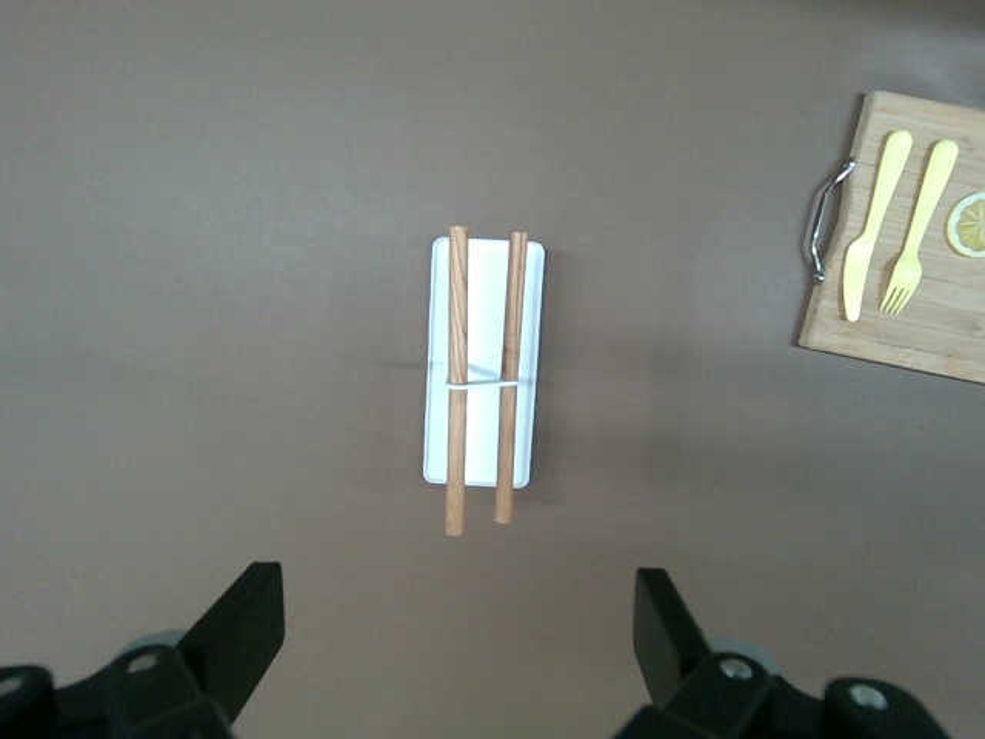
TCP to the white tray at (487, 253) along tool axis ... 41.8 cm
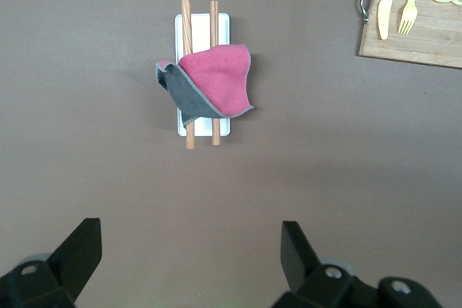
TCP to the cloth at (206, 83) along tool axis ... 34.4 cm
